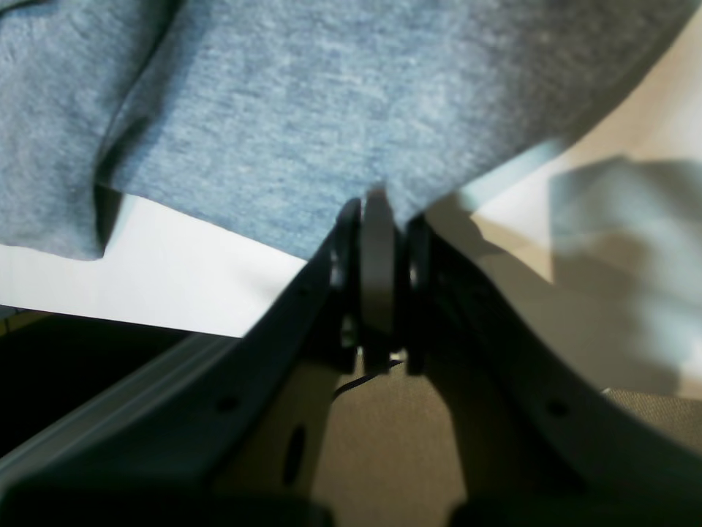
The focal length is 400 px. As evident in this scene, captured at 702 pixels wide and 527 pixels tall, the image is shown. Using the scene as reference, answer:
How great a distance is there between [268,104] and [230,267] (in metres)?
0.07

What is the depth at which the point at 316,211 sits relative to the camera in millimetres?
125

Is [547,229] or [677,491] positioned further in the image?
[547,229]

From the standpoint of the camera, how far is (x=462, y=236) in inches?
4.26

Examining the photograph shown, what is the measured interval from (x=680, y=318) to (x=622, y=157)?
4.2 centimetres

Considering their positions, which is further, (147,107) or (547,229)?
(147,107)

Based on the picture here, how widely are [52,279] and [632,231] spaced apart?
289 millimetres

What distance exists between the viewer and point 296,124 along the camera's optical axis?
117mm

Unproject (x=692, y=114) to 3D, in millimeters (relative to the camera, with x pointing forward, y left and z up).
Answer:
(74, -69, 30)

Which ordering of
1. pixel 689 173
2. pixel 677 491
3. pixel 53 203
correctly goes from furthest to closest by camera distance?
pixel 53 203, pixel 689 173, pixel 677 491

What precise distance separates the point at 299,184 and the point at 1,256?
0.25m

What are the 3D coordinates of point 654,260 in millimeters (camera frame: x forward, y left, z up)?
(88, -71, 1)

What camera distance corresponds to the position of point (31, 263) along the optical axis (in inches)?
9.98

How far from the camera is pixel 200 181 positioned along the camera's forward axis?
14.2cm

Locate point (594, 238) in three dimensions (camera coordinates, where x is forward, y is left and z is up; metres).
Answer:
(0.092, -0.060, 0.006)

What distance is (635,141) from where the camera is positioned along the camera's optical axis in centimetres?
8.1

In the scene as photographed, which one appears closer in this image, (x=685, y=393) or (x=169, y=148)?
(x=685, y=393)

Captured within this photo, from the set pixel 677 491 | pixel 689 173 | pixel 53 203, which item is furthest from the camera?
pixel 53 203

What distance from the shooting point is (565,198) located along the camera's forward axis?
0.09 metres

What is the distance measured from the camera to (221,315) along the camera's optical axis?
0.18 metres

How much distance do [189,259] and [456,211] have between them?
12.1 centimetres

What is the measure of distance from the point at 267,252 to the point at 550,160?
94 millimetres

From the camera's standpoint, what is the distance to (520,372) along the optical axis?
2.41 inches
